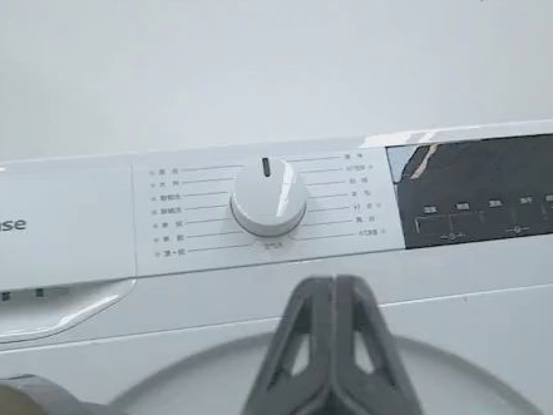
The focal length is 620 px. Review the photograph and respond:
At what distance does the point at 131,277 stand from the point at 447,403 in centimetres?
24.3

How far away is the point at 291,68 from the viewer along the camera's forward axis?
3.038 ft

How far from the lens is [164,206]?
0.44 m

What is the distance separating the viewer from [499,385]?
42.9 cm

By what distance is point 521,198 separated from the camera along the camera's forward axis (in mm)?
456

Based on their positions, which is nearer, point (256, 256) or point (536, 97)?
point (256, 256)

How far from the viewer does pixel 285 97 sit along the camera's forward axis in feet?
3.01

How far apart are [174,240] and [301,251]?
0.09 metres

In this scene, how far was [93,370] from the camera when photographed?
16.14 inches

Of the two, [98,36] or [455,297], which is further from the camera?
[98,36]

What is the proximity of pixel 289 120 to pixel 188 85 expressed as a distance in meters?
0.15

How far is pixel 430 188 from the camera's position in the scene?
455mm

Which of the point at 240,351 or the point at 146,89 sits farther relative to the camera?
the point at 146,89

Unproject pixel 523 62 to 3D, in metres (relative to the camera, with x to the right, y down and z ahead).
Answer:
(0.374, -0.223, 0.920)

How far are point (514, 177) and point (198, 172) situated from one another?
0.782ft

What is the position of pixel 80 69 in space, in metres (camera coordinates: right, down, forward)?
(-0.281, -0.196, 0.930)

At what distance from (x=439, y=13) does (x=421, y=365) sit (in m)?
0.66

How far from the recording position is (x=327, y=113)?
0.91 meters

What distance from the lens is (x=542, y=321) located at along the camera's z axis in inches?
17.02

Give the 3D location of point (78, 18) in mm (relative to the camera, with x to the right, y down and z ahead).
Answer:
(-286, -272, 941)

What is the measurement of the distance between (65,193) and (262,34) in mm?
566
